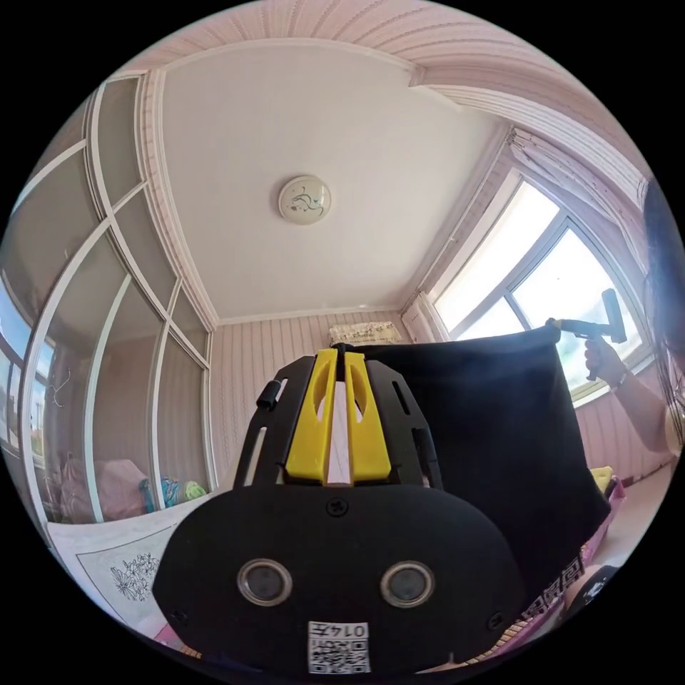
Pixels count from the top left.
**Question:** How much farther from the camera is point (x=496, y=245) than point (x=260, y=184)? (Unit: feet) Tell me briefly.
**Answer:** Around 2.6 feet deeper.

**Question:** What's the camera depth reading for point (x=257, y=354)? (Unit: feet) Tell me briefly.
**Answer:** Estimated at 7.5 feet.

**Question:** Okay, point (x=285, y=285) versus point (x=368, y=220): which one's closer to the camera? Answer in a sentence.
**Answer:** It looks like point (x=368, y=220) is nearer.

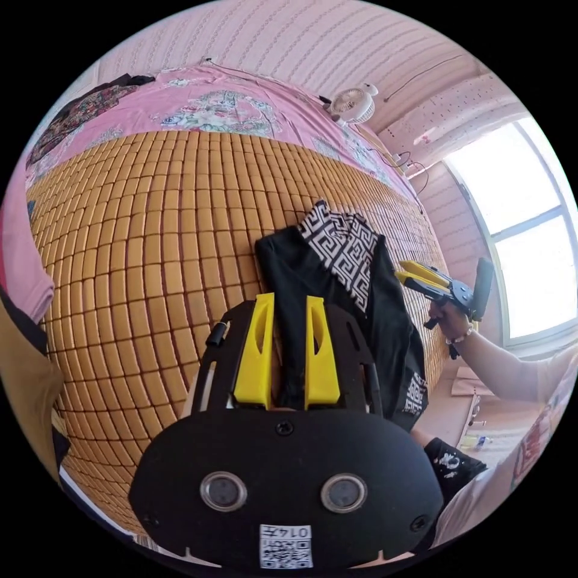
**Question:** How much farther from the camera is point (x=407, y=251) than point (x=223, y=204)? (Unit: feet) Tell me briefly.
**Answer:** Around 0.8 feet deeper.

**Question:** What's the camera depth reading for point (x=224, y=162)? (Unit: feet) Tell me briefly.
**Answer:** Estimated at 0.7 feet.

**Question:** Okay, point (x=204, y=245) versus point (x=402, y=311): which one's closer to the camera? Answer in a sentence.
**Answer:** It looks like point (x=204, y=245) is nearer.

